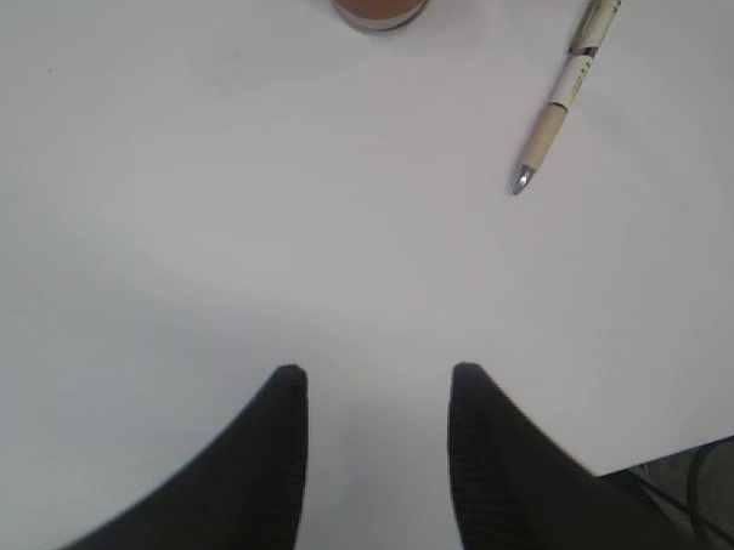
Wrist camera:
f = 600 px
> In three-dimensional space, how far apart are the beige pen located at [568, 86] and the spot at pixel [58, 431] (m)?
0.316m
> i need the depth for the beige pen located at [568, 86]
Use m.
About 0.331m.
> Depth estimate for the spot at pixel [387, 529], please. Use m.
It's about 0.311m away.
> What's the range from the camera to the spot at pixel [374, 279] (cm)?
Maybe 31.6cm.
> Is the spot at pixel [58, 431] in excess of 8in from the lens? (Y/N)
Y
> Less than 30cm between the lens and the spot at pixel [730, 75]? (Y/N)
N
